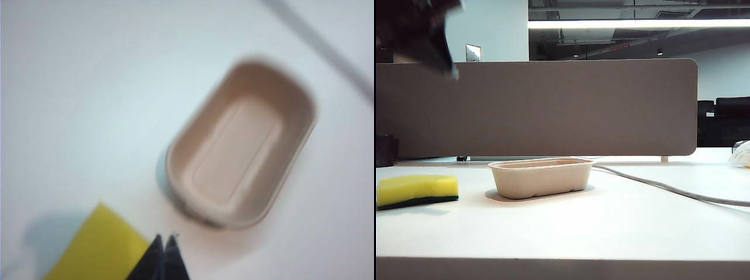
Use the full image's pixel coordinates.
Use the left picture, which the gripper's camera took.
In this image, the depth of the beige box @ (243, 143) is roughly 32.9 cm.
The estimated distance from the beige box @ (243, 143) to the sponge @ (97, 250) is 19.8 cm.
Comparing point (157, 264) with the sponge @ (97, 250), the object at greater depth is the sponge @ (97, 250).
The distance between the lens and point (208, 16) is 39.1 cm.
Relative to the camera, point (295, 39) is deeper than point (255, 59) by 8.7 cm.
The range from the camera to point (165, 199) is 29.3 cm.
Looking through the camera, point (321, 224) is about 31.0 cm away.
